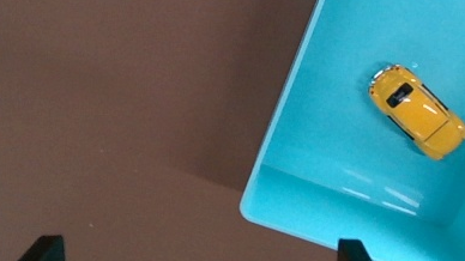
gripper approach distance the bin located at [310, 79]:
12 inches
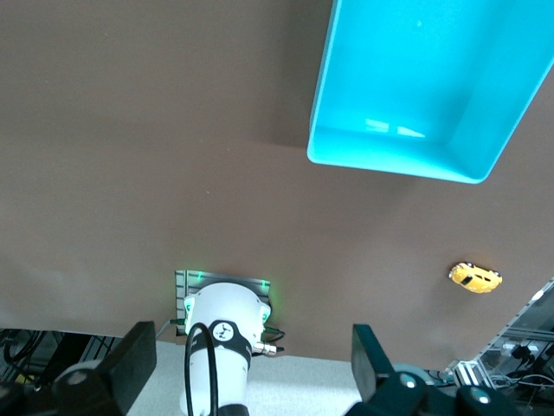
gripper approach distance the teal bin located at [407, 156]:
12 inches
